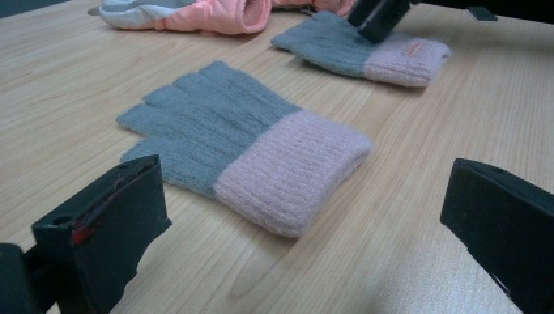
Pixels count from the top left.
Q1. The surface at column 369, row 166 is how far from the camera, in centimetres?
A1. ~16.8 centimetres

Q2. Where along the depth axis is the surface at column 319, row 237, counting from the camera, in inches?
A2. ~5.4 inches

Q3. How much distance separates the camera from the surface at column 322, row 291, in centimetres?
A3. ~11.8 centimetres

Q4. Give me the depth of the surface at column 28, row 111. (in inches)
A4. ~8.5 inches

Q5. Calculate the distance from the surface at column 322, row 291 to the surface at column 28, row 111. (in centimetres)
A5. ~24.7 centimetres

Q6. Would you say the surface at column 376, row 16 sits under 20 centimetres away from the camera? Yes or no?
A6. No

